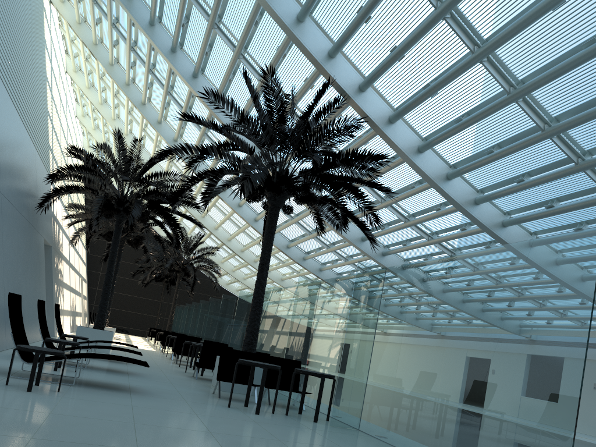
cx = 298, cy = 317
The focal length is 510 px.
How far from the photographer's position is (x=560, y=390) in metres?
4.61

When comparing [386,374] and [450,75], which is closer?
[386,374]

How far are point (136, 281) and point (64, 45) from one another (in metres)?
17.5

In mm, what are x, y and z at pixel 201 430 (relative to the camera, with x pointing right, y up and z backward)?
(-1070, -1255, -5635)

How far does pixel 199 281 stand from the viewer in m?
40.7

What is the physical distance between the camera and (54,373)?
821 cm

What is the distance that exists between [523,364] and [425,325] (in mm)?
1877

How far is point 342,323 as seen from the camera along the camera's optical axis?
30.9 feet

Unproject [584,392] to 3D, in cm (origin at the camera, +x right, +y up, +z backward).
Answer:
(1015, -264, -1796)

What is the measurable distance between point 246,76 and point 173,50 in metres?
7.28

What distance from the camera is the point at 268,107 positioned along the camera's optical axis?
34.2ft

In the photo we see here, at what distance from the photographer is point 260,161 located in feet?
31.4

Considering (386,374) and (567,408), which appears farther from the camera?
(386,374)

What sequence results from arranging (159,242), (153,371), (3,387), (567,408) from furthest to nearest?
(159,242), (153,371), (3,387), (567,408)

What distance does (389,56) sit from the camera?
9.96 metres

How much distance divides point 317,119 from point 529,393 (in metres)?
8.29

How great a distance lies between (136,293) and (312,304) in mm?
31096

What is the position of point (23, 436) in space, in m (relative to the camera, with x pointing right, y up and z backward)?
(-2.20, -0.95, -4.07)

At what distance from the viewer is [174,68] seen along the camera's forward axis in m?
15.9

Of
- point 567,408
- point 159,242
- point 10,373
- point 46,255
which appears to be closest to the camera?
point 567,408

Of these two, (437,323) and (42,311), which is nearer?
(437,323)

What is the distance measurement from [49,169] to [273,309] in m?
11.0

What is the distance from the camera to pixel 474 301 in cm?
600
